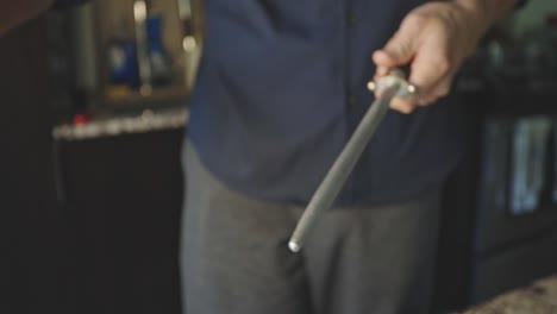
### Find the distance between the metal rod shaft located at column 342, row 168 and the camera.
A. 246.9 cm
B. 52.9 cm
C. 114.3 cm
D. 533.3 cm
C

